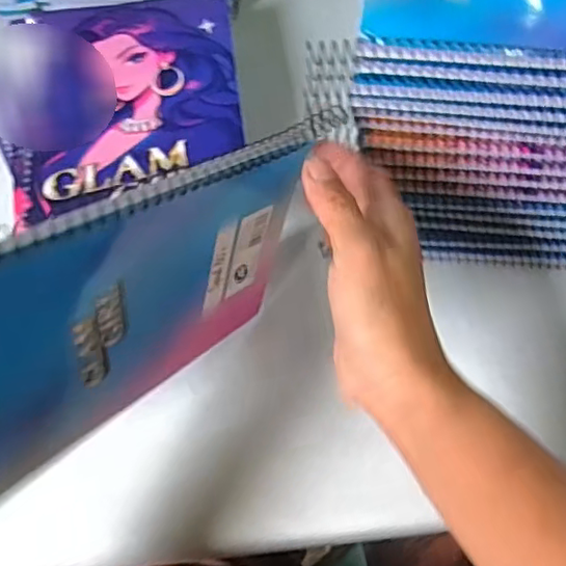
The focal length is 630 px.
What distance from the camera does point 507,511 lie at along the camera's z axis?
0.913 feet

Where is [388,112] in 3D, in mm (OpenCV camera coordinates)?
(58, -93, 329)

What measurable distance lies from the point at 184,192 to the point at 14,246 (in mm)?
72

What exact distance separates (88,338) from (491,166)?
23.6cm

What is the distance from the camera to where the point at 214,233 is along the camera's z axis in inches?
12.87

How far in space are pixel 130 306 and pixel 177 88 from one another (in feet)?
0.65

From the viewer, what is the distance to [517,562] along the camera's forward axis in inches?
11.27

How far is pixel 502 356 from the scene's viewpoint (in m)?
0.41

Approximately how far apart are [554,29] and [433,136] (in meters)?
0.09

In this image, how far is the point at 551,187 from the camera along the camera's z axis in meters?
0.36

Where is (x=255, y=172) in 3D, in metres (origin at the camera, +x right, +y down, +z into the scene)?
(-0.013, -0.055, 0.312)

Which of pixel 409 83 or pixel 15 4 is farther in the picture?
pixel 15 4

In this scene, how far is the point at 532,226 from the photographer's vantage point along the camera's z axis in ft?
1.29

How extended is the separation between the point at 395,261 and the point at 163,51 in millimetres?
281

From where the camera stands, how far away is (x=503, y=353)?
0.41 meters

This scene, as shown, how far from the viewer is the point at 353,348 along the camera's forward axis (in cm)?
27.4

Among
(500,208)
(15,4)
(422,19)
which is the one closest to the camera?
(422,19)

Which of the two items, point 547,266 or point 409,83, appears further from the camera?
point 547,266

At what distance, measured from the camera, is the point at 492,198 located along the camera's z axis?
1.239ft

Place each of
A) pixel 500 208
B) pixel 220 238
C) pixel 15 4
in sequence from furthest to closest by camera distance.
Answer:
1. pixel 15 4
2. pixel 500 208
3. pixel 220 238

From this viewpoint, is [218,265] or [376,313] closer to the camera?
[376,313]

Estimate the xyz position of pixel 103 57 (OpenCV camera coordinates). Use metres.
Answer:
(-0.128, -0.164, 0.457)

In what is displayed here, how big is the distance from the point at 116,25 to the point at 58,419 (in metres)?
0.30
